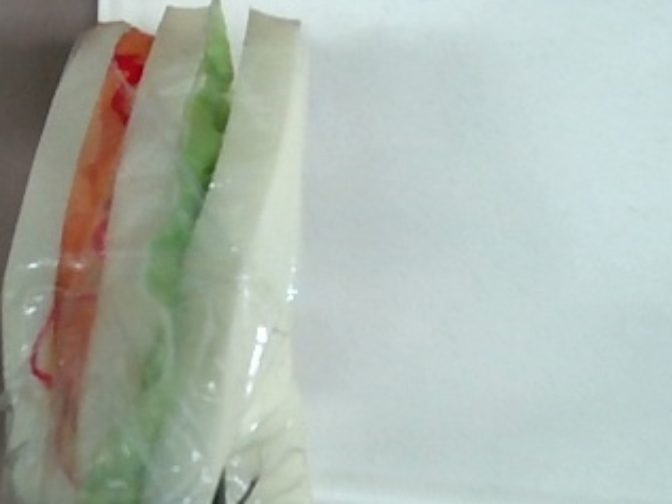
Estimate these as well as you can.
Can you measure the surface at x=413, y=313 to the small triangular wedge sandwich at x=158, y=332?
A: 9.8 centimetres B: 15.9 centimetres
B: 15.9 centimetres
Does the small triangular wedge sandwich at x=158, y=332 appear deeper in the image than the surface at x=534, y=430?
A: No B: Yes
A: No
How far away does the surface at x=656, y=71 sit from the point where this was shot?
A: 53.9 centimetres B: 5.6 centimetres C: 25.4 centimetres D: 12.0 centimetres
C: 25.4 centimetres
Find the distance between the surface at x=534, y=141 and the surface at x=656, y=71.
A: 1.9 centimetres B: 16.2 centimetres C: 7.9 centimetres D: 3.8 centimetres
D: 3.8 centimetres
